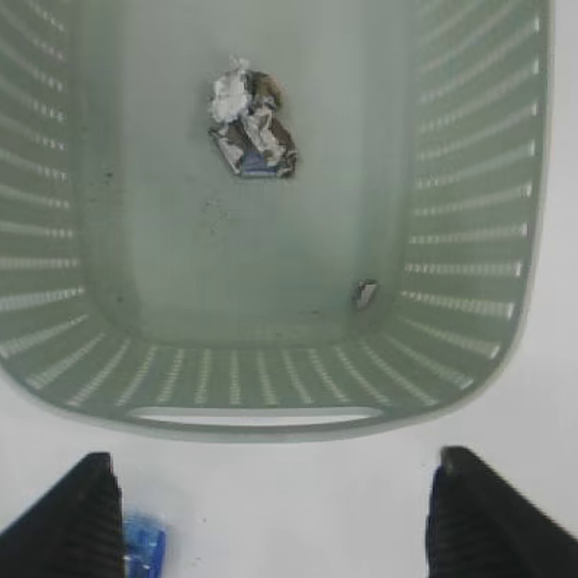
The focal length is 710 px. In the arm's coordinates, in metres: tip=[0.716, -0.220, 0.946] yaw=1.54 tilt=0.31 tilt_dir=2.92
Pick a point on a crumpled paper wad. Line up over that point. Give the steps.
Crumpled paper wad: pixel (250, 122)
Where the gripper would land: (238, 337)
Error right in the image ≈ 0.005 m
Error up in the image ≈ 0.079 m
Image right, in the arm's axes = (cos(yaw), sin(yaw)) = (cos(1.54), sin(1.54)) = (0.031, 1.000)
Image up, in the arm's axes = (-sin(yaw), cos(yaw)) = (-1.000, 0.031)
Move = error right × image right + error up × image up = 0.005 × (0.031, 1.000) + 0.079 × (-1.000, 0.031) = (-0.079, 0.007) m
Goal = tip + move = (0.716, -0.220) + (-0.079, 0.007) = (0.637, -0.213) m
Length of the move = √((-0.079)² + 0.007²) = 0.079 m
Lined up already (within 0.02 m)? 0.079 ≥ 0.02, so no
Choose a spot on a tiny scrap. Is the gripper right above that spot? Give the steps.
Tiny scrap: pixel (366, 295)
Where the gripper would land: (238, 337)
Error right in the image ≈ 0.051 m
Error up in the image ≈ 0.016 m
Image right, in the arm's axes = (cos(yaw), sin(yaw)) = (cos(1.54), sin(1.54)) = (0.031, 1.000)
Image up, in the arm's axes = (-sin(yaw), cos(yaw)) = (-1.000, 0.031)
Move = error right × image right + error up × image up = 0.051 × (0.031, 1.000) + 0.016 × (-1.000, 0.031) = (-0.014, 0.051) m
Goal = tip + move = (0.716, -0.220) + (-0.014, 0.051) = (0.702, -0.169) m
Length of the move = √((-0.014)² + 0.051²) = 0.053 m
Lined up (within 0.02 m)? 0.053 ≥ 0.02, so no
